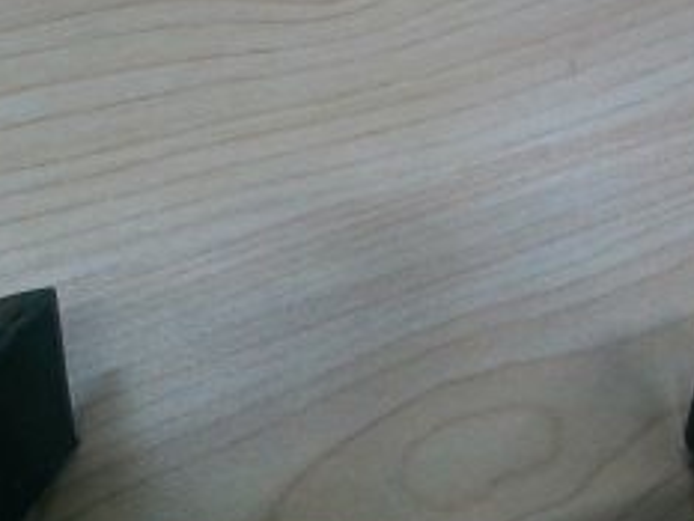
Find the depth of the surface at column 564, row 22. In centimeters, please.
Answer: 13.7 centimeters
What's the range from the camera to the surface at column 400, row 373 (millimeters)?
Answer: 100 millimeters
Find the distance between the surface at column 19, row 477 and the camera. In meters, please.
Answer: 0.071 meters
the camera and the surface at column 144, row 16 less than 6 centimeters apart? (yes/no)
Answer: no
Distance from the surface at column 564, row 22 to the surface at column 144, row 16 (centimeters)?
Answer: 8.6 centimeters
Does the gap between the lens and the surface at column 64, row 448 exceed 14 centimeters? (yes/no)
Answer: no
